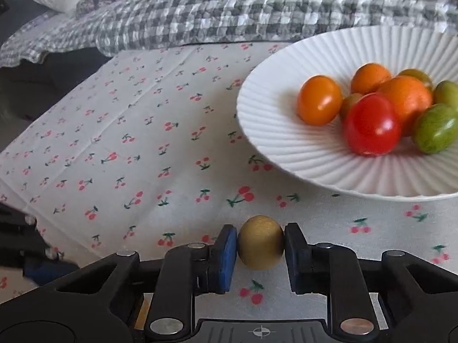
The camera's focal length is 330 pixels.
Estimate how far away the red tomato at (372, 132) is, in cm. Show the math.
True size ≈ 3.5 cm
Opposite edges: (360, 99), (381, 154)
Apparent size = √((381 - 360)² + (154 - 99)²) = 59 px
Depth = focal length · true size / apparent size = 330 · 3.5 / 59 = 19.6 cm
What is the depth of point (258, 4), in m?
0.399
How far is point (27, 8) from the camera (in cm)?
110.6
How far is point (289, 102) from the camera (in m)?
0.243
